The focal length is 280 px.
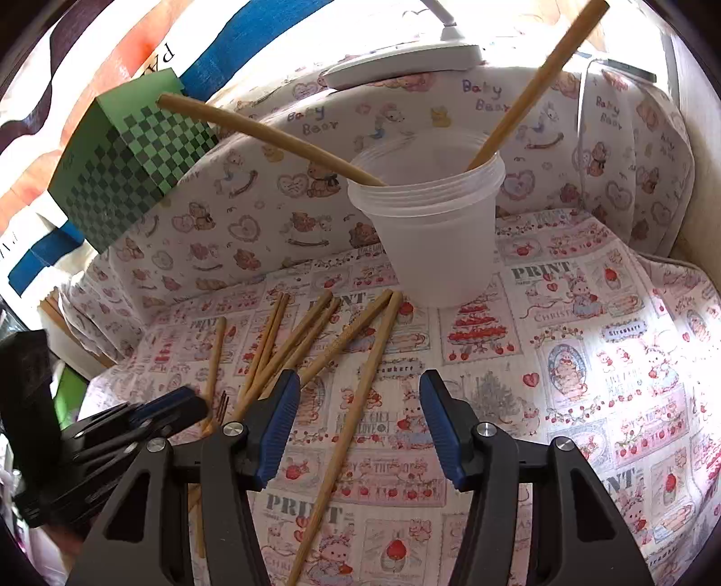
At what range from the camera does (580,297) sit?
0.156 meters

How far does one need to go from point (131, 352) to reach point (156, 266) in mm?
292

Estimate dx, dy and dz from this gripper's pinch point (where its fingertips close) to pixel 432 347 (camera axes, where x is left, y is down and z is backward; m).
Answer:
(-0.047, -0.007, -0.051)

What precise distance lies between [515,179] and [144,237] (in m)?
0.397

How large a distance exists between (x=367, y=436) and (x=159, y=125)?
0.328m

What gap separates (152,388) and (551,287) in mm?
419

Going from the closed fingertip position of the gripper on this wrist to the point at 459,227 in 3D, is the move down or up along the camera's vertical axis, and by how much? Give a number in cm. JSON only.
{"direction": "up", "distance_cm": 7.7}

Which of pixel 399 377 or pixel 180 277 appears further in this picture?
pixel 180 277

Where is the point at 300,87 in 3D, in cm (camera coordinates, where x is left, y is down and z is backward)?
(6.6, -23.7, -22.8)

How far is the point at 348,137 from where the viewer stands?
18.4cm

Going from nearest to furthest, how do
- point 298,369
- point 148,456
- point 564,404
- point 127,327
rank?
point 148,456 < point 564,404 < point 298,369 < point 127,327

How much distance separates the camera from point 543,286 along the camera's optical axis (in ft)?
0.575

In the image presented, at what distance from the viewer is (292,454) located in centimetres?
16.1

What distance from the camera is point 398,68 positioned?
14.5 centimetres

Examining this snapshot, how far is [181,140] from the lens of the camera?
0.207 metres

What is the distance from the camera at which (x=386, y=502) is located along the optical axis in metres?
0.125

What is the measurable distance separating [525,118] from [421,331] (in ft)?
0.617

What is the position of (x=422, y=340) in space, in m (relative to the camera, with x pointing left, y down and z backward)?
(-0.043, 0.025, -0.186)

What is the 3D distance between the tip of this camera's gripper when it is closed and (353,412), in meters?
0.047

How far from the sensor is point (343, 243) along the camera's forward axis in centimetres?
26.8

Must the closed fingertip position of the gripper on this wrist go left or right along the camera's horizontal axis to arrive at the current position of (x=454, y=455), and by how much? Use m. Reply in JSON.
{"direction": "right", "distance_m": 0.026}

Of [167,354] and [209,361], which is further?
[167,354]

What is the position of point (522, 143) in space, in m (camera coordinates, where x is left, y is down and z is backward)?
(-0.132, -0.131, -0.169)

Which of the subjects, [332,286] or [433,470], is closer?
[433,470]

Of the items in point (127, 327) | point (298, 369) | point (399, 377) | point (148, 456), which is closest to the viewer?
point (148, 456)

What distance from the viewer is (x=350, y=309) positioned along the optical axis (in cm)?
22.7

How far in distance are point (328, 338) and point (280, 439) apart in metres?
0.133
